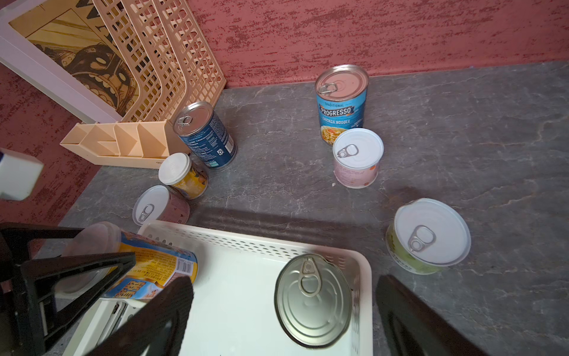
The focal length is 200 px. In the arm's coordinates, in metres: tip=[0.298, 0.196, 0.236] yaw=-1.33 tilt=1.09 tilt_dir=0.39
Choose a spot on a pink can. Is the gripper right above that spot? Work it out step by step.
Pink can: at (358, 145)
Spot straight below the gripper: (316, 305)
Gap right in the picture: about 0.081 m
Gap up in the picture: about 0.208 m
Picture right, in the arm's axes = (cos(yaw), sin(yaw)) = (cos(-1.33), sin(-1.33)) = (0.238, -0.971)
Picture up, in the arm's axes = (-sin(yaw), cos(yaw)) = (0.971, 0.238)
Move = gap right * picture right + gap up * picture up = 0.081 * (0.238, -0.971) + 0.208 * (0.971, 0.238) = (0.221, -0.029) m
New position = tip + move = (0.298, 0.196) + (0.221, -0.029) = (0.519, 0.167) m
Distance to move = sqrt(0.221^2 + (-0.029)^2) = 0.223 m
Lined up (within 0.02 m)? 0.223 >= 0.02, so no
